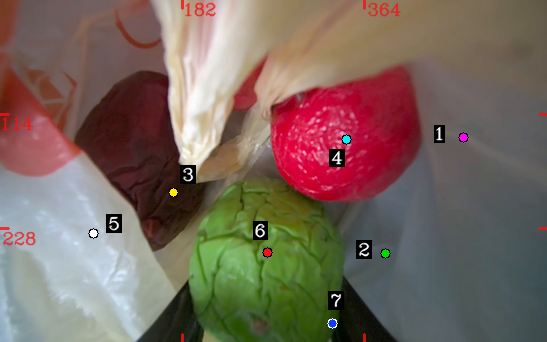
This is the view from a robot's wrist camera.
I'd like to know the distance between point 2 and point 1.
0.072 m.
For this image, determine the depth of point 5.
0.065 m.
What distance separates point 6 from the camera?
0.062 m.
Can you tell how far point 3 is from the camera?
0.098 m.
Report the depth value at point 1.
0.102 m.
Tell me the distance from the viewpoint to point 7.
0.065 m.
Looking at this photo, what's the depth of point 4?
0.063 m.
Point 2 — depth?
0.111 m.
